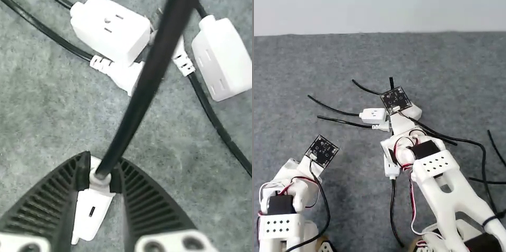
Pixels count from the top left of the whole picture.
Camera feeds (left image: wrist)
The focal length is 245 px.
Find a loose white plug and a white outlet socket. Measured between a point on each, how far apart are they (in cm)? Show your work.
Loose white plug: at (120, 72), depth ≈ 17.3 cm
White outlet socket: at (109, 26), depth ≈ 16.2 cm
Gap across the image ≈ 2.9 cm
Depth gap = 17.3 - 16.2 = 1.1 cm
Distance = √(gap across the image² + depth gap²) = √(2.9² + 1.1²) = 3.1 cm
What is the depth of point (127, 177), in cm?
11.2
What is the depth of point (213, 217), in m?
0.178
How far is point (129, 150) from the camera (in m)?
0.180
